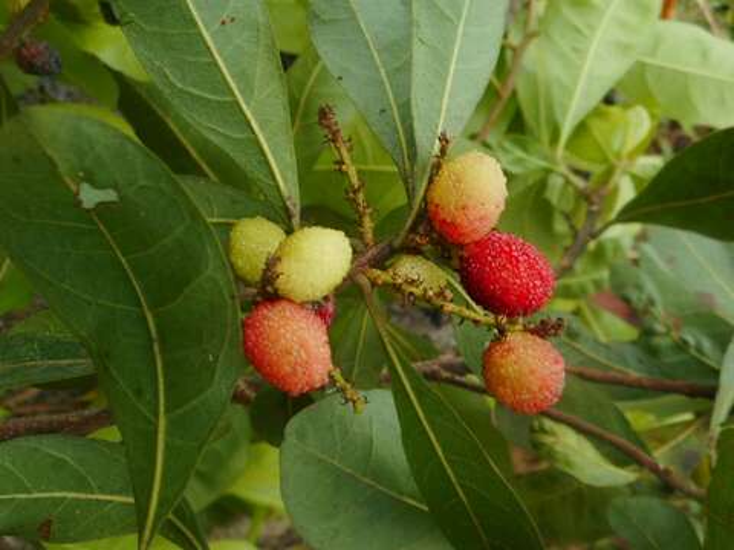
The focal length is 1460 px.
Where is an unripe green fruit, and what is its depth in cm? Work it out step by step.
Pixel: (467, 197)
Endpoints: (448, 240), (485, 155)
Size in pixels = √((485 − 448)² + (240 − 155)²) = 93 px
Real size ≈ 1.5 cm
Depth = focal length × real size ÷ size in pixels = 1460 × 1.5 ÷ 93 = 23.5 cm
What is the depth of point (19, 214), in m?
0.20
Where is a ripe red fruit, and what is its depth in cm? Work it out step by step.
Pixel: (288, 346)
Endpoints: (256, 306), (320, 387)
Size in pixels = √((320 − 256)² + (387 − 306)²) = 103 px
Real size ≈ 1.6 cm
Depth = focal length × real size ÷ size in pixels = 1460 × 1.6 ÷ 103 = 22.7 cm
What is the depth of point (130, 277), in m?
0.20
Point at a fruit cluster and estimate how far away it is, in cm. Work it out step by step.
Pixel: (480, 272)
Endpoints: (245, 281), (554, 284)
Size in pixels = √((554 − 245)² + (284 − 281)²) = 309 px
Real size ≈ 5.0 cm
Depth = focal length × real size ÷ size in pixels = 1460 × 5.0 ÷ 309 = 23.6 cm
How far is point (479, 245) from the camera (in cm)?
24.3
